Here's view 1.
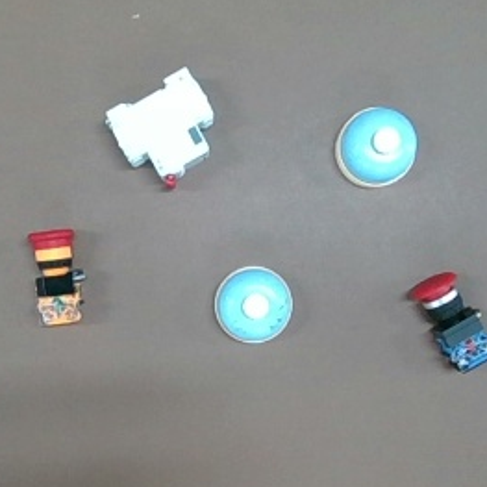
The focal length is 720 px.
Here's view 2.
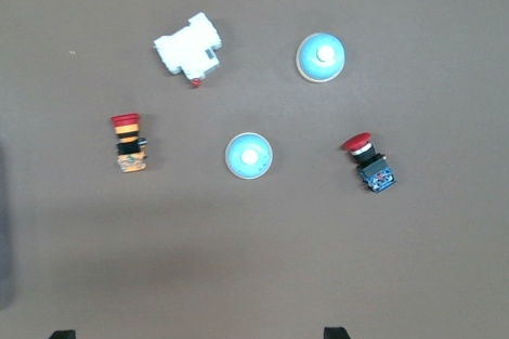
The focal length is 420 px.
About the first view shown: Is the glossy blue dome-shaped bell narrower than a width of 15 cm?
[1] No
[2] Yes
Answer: [2] Yes
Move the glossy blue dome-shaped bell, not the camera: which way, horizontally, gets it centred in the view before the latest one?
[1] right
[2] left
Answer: [2] left
